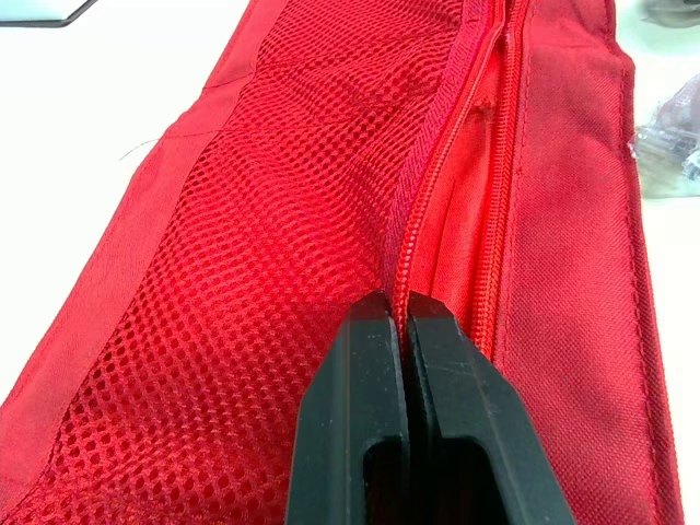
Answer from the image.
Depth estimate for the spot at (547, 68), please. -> about 14cm
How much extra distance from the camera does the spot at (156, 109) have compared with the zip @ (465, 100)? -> about 14cm
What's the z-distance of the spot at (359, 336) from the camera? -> about 7cm
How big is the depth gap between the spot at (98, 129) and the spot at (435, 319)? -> about 20cm
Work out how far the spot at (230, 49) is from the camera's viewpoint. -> about 21cm
